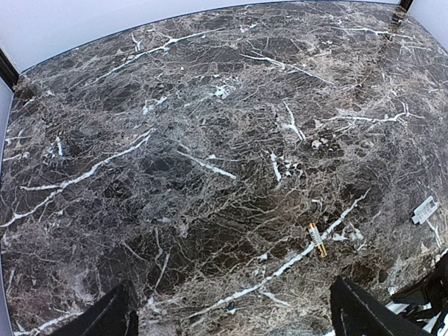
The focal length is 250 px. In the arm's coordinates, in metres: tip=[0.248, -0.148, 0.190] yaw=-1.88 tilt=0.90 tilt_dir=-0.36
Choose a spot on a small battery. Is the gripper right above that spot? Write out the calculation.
Small battery: pixel (313, 229)
Spot straight below the gripper: (224, 286)
Error right in the image ≈ 0.105 m
Error up in the image ≈ 0.062 m
Image right, in the arm's axes = (cos(yaw), sin(yaw)) = (cos(-1.88), sin(-1.88)) = (-0.304, -0.953)
Image up, in the arm's axes = (-sin(yaw), cos(yaw)) = (0.953, -0.304)
Move = error right · image right + error up · image up = 0.105 · (-0.304, -0.953) + 0.062 · (0.953, -0.304) = (0.027, -0.119) m
Goal = tip + move = (0.248, -0.148) + (0.027, -0.119) = (0.275, -0.267) m
Distance to move = √(0.027² + (-0.119)²) = 0.122 m
Lined up (within 0.02 m)? 0.122 ≥ 0.02, so no
